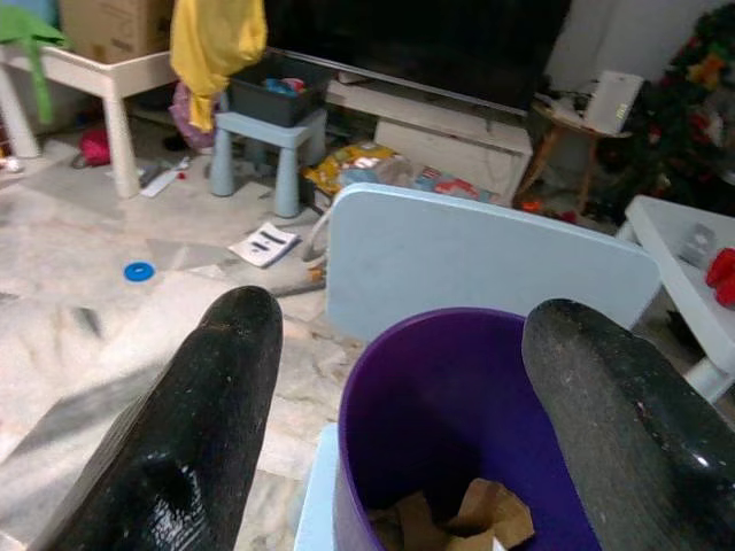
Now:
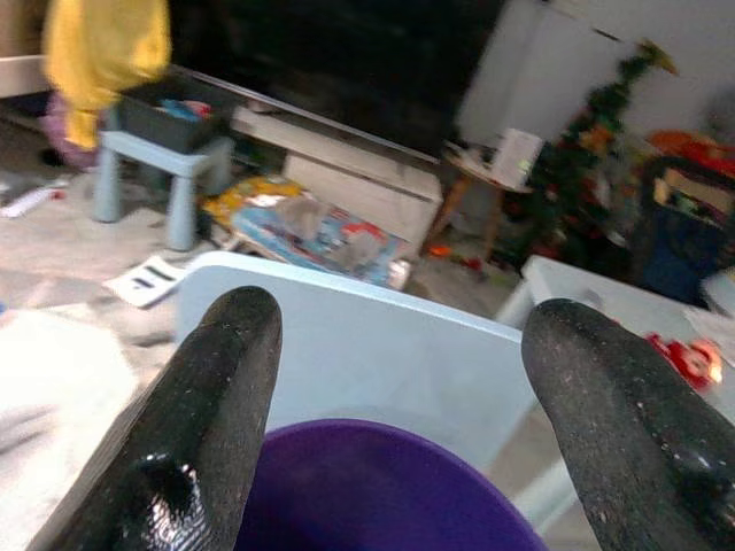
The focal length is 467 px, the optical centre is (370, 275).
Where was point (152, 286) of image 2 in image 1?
[267, 249]
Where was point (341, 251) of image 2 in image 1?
hidden
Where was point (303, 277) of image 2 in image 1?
[427, 199]
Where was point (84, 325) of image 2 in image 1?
[217, 283]
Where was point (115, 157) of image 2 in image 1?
[228, 137]
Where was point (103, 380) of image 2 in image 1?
hidden
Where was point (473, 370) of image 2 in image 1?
[582, 279]
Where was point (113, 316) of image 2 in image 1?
[239, 275]
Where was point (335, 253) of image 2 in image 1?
hidden
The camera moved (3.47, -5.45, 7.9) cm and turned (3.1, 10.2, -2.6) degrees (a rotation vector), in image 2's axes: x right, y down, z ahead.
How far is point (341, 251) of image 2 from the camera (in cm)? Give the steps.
Match in image 1: hidden, so can't triangulate
Depth ~ 140.8 cm
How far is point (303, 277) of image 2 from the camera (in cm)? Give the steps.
Match in image 1: (427, 199)
Lens distortion: small
With the camera's turn undone = (427, 199) rotated by (-3.1, -10.2, 2.6) degrees = (346, 226)
Shift in y = 226 - 277 = -51 px
Pixels from centre = 226 - 275 = -49 px
Depth = (focal length * move down - pixels from centre * move ahead) / shift = (467 * (-5.45) - (-49) * 7.9) / (-51) = (-2545.15 - (-387.1)) / (-51) = -2158.05 / (-51) = 42.3 cm
